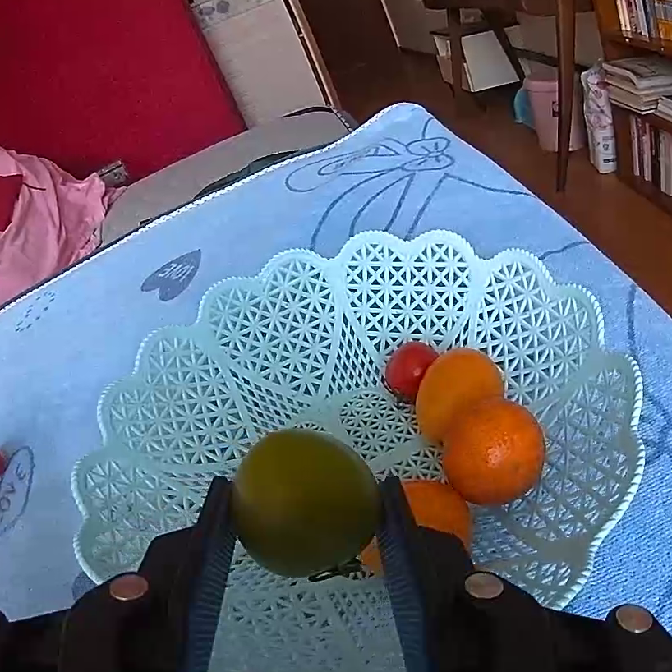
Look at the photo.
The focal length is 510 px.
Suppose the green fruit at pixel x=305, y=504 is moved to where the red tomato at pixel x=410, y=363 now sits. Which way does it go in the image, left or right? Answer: right
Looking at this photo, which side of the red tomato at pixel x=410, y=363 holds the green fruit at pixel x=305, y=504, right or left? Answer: left
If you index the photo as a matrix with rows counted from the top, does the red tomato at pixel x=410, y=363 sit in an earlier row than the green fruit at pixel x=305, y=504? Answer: yes
